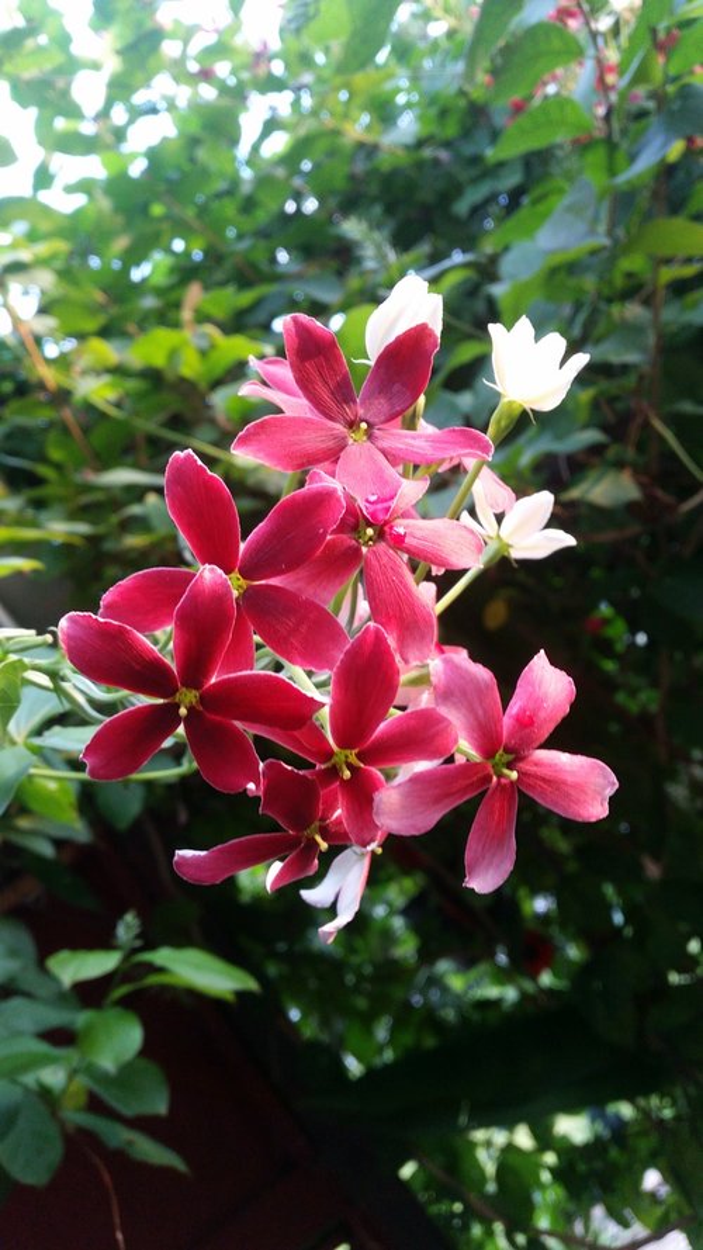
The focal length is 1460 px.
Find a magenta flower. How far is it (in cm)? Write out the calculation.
Pixel: (180, 689)
Endpoints: (59, 639), (298, 726)
Size in the image = √((298 - 59)² + (726 - 639)²) = 254 px
Real size ≈ 3.6 cm
Depth = focal length · real size / size in the image = 1460 · 3.6 / 254 = 20.7 cm
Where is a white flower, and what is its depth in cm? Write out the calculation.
Pixel: (519, 526)
Endpoints: (463, 512), (575, 543)
Size in the image = √((575 - 463)² + (543 - 512)²) = 116 px
Real size ≈ 1.9 cm
Depth = focal length · real size / size in the image = 1460 · 1.9 / 116 = 23.9 cm
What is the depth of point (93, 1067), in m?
0.344
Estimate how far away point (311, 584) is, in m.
0.214
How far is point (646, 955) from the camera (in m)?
0.489
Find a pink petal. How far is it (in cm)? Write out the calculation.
Pixel: (362, 688)
Endpoints: (347, 748), (378, 627)
Size in the image = √((378 - 347)² + (748 - 627)²) = 125 px
Real size ≈ 1.7 cm
Depth = focal length · real size / size in the image = 1460 · 1.7 / 125 = 19.9 cm
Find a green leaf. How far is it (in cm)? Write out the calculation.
Pixel: (198, 970)
Endpoints: (135, 955), (258, 987)
Size in the image = √((258 - 135)² + (987 - 955)²) = 127 px
Real size ≈ 3.0 cm
Depth = focal length · real size / size in the image = 1460 · 3.0 / 127 = 34.5 cm
